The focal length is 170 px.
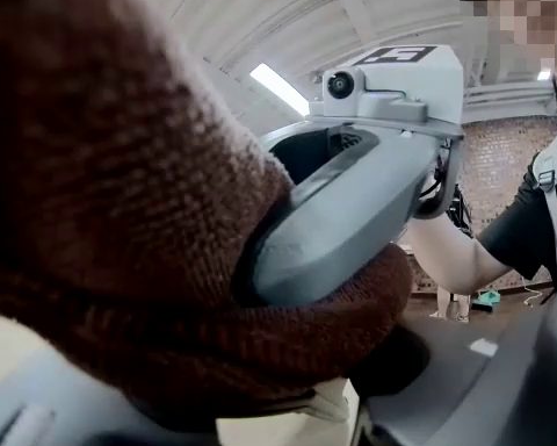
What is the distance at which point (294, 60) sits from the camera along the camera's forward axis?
1.70 metres

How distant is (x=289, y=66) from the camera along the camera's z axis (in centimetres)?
179.0

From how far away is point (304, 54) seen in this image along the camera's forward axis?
158.8cm

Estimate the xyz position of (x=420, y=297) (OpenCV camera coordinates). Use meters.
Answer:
(2.165, 1.163, 2.148)

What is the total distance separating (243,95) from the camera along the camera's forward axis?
213.8 cm

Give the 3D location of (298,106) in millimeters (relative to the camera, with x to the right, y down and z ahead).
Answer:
(249, -1401, 1850)

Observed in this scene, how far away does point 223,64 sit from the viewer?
66.51 inches

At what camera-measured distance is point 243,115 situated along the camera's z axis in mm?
2773

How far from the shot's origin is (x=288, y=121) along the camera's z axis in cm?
298.3

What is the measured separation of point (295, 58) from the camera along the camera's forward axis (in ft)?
5.44

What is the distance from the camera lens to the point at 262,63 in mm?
1232
